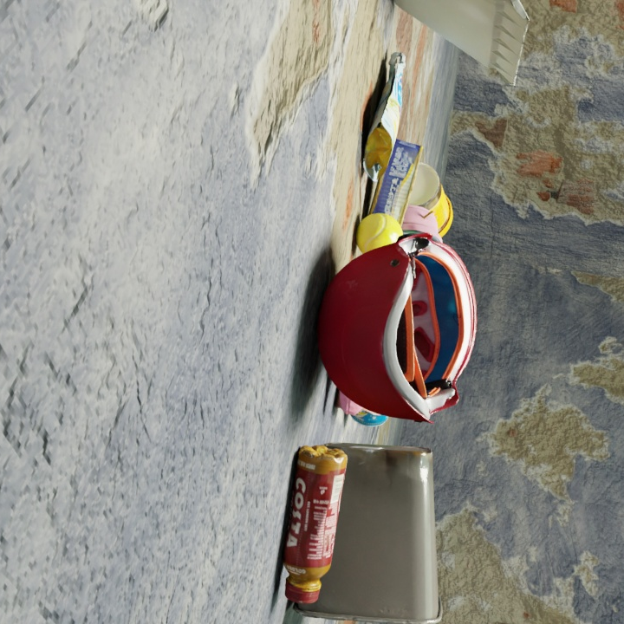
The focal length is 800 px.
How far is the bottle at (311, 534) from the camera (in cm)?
92.0
